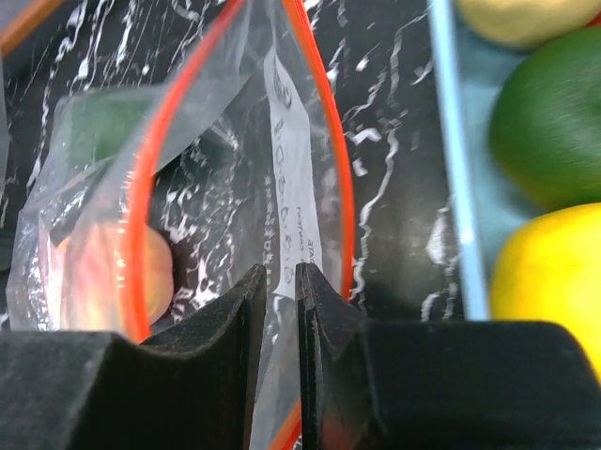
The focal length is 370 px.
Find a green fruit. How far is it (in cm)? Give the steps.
Pixel: (546, 122)
Edges: (544, 45), (544, 207)
Apparent span = 207 - 45 = 162 px
Physical span ≈ 6.8 cm
Depth = focal length * physical span / apparent span = 370 * 6.8 / 162 = 15.5 cm
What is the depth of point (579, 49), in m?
0.142
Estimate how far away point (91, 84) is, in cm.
33.4
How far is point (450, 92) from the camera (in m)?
0.131
